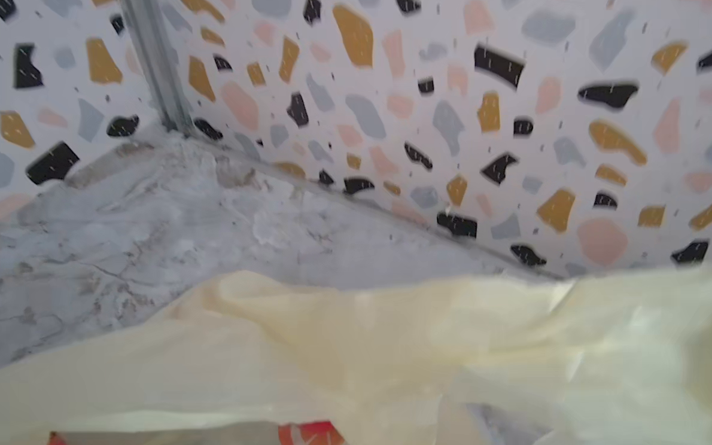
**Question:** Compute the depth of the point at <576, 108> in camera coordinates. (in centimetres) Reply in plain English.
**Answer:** From the viewpoint of this photo, the point at <576, 108> is 39.6 cm away.

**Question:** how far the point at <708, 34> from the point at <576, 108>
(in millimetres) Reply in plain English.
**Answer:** Measured in 3D, the distance from the point at <708, 34> to the point at <576, 108> is 110 mm.

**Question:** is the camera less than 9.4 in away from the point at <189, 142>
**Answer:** No.

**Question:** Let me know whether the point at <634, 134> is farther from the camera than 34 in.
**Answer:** No.

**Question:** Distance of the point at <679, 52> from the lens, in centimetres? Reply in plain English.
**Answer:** The point at <679, 52> sits 33.4 cm from the camera.

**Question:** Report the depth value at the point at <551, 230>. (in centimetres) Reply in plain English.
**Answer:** The camera is separated from the point at <551, 230> by 47.3 cm.

